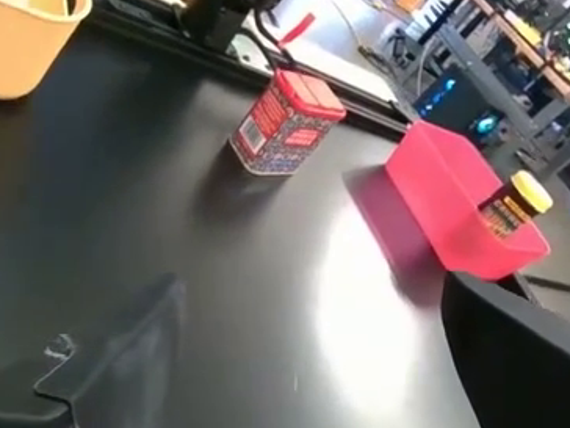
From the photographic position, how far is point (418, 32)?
173.90 inches

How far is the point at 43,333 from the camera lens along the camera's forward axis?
24.8cm

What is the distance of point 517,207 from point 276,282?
30.7 cm

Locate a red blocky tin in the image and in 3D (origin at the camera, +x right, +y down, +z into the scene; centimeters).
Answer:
[284, 119], at (-0.1, -7.6, 41.4)

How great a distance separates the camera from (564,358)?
0.232 ft

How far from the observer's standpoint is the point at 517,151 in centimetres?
340.0

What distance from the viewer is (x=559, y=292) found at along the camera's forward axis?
3.146 meters

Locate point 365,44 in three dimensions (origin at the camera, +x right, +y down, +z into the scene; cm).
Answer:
(63.3, -133.3, 401.7)

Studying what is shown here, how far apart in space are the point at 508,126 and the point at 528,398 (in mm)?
3692

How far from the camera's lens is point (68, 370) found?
64 mm

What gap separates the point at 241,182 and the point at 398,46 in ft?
13.817

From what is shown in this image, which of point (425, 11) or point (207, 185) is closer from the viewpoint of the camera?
point (207, 185)

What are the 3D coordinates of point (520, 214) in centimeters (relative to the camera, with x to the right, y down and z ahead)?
(24.9, 0.0, 54.1)

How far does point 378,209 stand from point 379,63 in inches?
143.70

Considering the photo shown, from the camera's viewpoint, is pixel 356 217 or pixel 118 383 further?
pixel 356 217

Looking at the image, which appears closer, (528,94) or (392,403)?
(392,403)

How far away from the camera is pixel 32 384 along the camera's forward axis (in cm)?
6.1

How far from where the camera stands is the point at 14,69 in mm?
306
